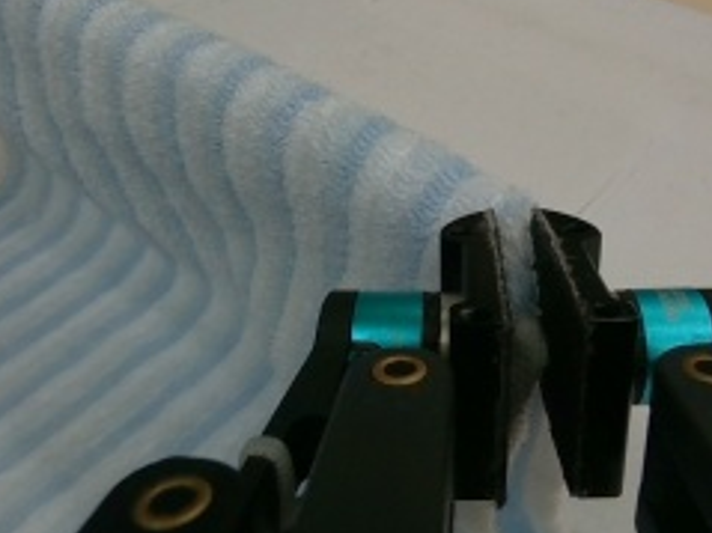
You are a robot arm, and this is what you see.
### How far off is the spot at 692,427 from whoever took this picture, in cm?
5.7 centimetres.

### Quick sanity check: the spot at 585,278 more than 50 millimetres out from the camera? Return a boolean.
True

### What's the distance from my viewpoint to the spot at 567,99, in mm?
281 millimetres.

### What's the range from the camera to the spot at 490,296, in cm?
7.6 centimetres.

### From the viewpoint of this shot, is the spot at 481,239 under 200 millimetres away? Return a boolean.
True

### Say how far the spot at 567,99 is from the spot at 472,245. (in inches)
8.7 inches.

